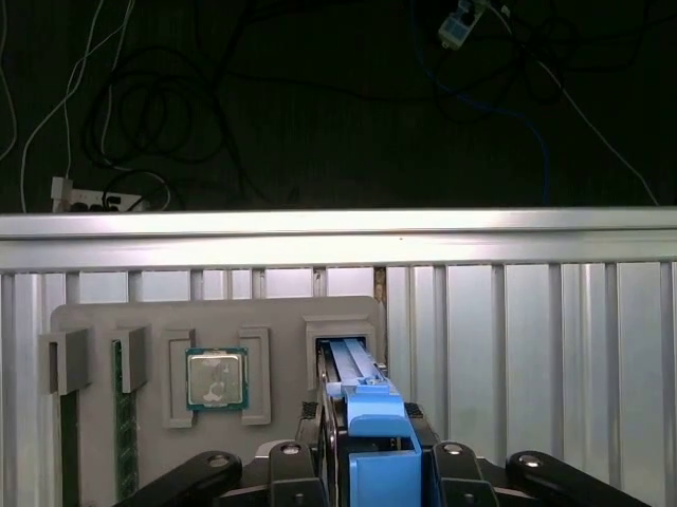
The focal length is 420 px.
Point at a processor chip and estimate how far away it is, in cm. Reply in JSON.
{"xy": [217, 370], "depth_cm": 24.9}
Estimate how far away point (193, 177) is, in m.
1.088
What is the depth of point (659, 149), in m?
1.147
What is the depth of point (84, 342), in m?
0.250
